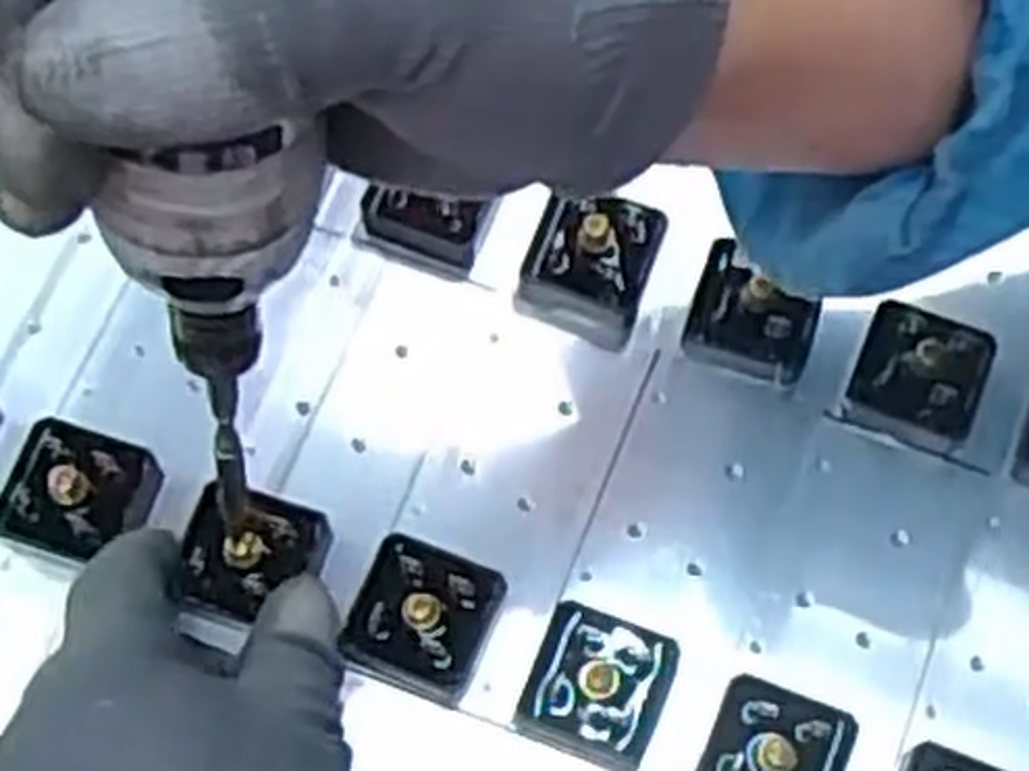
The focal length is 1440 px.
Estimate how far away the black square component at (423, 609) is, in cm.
38.4
